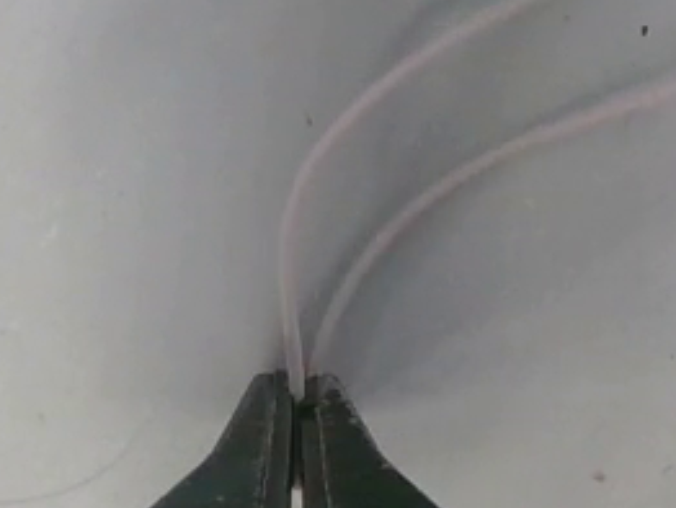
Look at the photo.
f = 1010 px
[request] Quick one: depth of the spot at (646, 181)?
[reply] 13.9 centimetres
[request] Can you tell if the spot at (344, 19) is more than 5.5 centimetres away from the camera? Reply YES or NO.
[reply] YES
[request] If I drew a straight line from the spot at (344, 19) to the spot at (187, 364), how long would it be?
[reply] 5.6 centimetres
[request] If I'm looking through this camera, how far away is the spot at (11, 215)?
[reply] 14.0 centimetres
[request] The spot at (548, 91) is how far from the camera?
[reply] 13.5 centimetres
[request] How much distance separates the camera from the spot at (125, 135)?
[reply] 13.6 centimetres
[request] Distance of the spot at (187, 364) from the lens?
[reply] 15.0 centimetres
